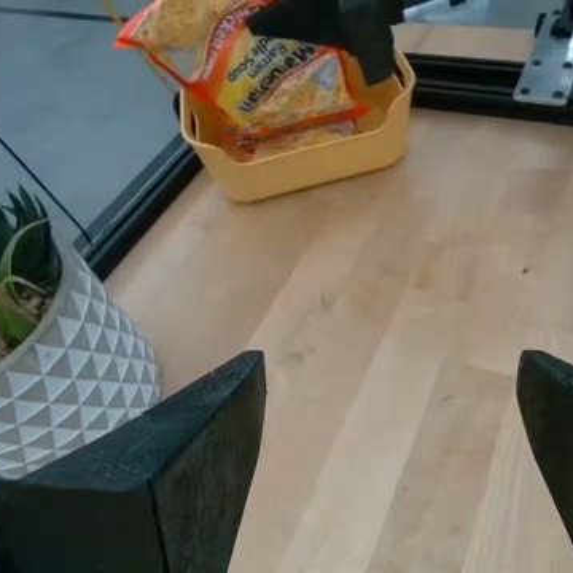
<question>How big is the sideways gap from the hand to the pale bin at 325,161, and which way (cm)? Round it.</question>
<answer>left 3</answer>
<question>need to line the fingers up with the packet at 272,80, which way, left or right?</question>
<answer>left</answer>
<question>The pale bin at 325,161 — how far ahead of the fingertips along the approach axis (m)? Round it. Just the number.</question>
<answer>0.37</answer>
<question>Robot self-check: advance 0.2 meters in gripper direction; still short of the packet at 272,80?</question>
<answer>yes</answer>
